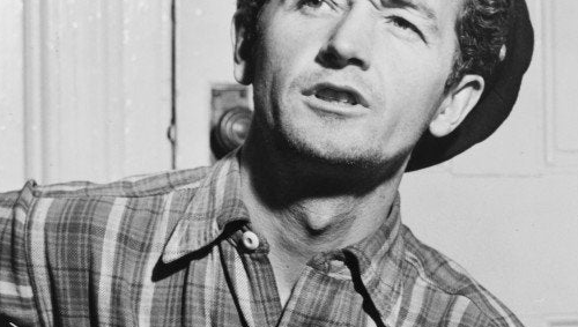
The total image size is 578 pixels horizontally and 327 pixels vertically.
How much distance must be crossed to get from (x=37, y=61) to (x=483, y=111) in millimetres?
562

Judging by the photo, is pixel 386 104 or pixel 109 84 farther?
pixel 109 84

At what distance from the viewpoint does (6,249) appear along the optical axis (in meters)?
0.92

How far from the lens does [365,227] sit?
99cm

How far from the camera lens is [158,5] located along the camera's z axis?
1.11 metres

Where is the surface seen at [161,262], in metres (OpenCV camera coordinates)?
(-0.13, 0.10, 0.93)

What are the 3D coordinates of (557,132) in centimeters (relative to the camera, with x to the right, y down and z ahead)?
(36, -4, 121)

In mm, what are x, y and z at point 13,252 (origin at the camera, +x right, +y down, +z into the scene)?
(-283, 91, 923)

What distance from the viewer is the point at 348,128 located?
0.88 meters

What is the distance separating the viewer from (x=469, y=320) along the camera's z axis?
3.12 ft

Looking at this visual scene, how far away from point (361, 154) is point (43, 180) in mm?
408

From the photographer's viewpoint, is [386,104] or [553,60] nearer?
[386,104]

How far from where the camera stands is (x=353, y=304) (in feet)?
3.08

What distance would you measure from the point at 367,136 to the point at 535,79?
41 centimetres

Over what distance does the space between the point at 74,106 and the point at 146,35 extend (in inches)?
4.9

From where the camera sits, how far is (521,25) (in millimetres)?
1188

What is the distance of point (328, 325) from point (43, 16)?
19.5 inches

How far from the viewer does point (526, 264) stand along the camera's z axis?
1.20 m

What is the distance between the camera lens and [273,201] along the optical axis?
0.96m

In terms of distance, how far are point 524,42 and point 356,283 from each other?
1.45ft
